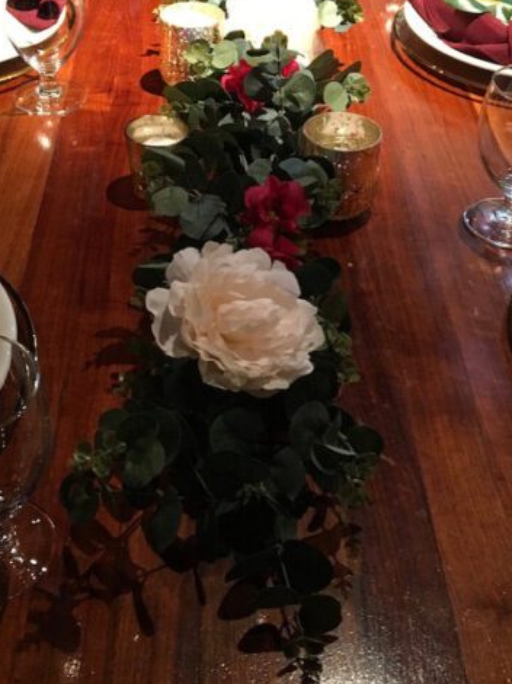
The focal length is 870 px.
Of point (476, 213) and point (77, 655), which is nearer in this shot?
point (77, 655)

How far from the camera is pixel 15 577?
0.57m

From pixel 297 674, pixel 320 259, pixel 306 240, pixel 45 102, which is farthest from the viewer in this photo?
pixel 45 102

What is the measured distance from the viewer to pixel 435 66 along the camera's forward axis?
41.5 inches

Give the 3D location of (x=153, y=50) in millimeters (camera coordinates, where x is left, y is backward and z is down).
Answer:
(133, -1101, -378)

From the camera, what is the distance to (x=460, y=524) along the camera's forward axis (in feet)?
1.99

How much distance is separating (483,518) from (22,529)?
31cm

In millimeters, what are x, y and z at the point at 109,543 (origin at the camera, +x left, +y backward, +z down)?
(96, -585, 131)

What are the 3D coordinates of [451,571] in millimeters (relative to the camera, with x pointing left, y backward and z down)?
(-125, -582, 146)

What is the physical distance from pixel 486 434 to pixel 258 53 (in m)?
0.43

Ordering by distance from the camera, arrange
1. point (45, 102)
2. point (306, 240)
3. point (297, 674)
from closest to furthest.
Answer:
point (297, 674)
point (306, 240)
point (45, 102)

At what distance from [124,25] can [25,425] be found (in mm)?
776

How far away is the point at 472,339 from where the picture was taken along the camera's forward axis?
2.42 feet

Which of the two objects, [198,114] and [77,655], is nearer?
[77,655]

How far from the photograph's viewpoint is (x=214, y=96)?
813 mm

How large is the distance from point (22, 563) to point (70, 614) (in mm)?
50

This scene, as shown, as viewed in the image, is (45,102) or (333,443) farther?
(45,102)

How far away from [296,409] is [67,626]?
7.5 inches

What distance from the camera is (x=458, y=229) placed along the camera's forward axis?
2.79 feet

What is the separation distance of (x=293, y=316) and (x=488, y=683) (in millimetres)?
240

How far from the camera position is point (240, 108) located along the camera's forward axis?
0.81m

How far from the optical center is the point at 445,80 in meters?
1.05

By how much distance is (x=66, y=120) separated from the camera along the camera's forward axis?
38.0 inches
